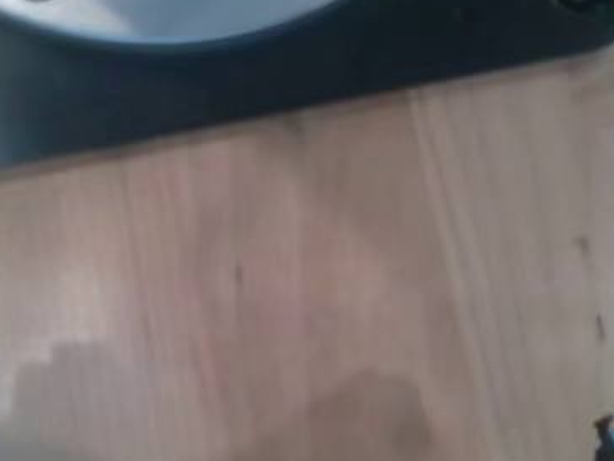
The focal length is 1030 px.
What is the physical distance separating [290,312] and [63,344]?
0.126 feet

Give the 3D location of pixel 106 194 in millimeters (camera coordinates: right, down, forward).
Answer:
(-34, -6, 175)

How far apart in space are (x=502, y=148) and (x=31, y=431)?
93 millimetres

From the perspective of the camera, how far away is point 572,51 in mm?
176

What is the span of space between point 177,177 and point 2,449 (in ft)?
0.175

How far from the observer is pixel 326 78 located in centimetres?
17.1

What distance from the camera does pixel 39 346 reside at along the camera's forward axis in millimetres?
174

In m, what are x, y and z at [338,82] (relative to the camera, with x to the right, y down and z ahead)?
(0.005, -0.025, 0.171)

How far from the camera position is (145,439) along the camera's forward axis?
6.92 inches

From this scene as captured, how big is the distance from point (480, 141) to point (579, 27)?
2.5 centimetres

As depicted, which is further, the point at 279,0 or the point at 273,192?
the point at 273,192

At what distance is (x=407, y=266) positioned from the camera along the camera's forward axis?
17.8cm

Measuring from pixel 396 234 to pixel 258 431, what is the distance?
0.041m

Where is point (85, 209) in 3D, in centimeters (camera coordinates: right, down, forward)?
(-3.7, -0.4, 17.5)

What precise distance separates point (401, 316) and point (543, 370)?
26mm

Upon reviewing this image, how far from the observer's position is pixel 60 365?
0.573 feet

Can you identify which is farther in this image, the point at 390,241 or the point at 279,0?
the point at 390,241

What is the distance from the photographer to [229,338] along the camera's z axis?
17.7cm

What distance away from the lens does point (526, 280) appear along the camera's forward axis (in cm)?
18.0

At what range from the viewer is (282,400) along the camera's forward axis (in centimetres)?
17.7

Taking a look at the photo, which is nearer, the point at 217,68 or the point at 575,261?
the point at 217,68
